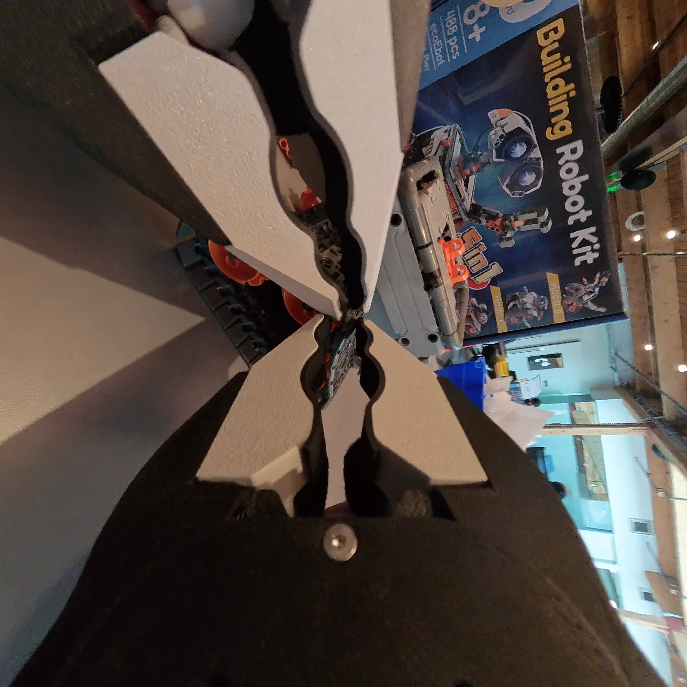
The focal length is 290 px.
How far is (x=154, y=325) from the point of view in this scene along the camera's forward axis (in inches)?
5.26

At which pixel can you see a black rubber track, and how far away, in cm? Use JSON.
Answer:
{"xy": [223, 301], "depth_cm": 16.0}

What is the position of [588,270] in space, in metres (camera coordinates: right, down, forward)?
(0.217, -0.064, 0.255)

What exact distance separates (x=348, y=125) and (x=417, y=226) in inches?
2.54

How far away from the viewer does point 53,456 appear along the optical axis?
0.324 ft

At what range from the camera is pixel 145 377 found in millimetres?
127

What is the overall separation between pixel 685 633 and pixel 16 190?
8273 mm

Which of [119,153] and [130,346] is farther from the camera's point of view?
[130,346]

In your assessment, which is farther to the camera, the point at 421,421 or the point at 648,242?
the point at 648,242

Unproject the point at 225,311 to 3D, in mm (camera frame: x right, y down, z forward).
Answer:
(-66, -18, 162)

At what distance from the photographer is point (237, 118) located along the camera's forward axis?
0.07 metres

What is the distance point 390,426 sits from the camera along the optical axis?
75 mm

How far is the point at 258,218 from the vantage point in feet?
0.27

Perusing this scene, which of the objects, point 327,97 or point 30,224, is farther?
point 30,224

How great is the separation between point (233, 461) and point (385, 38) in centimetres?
10.7

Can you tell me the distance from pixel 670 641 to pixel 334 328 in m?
8.27

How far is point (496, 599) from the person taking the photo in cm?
4.3

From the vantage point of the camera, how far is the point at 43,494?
0.313 feet
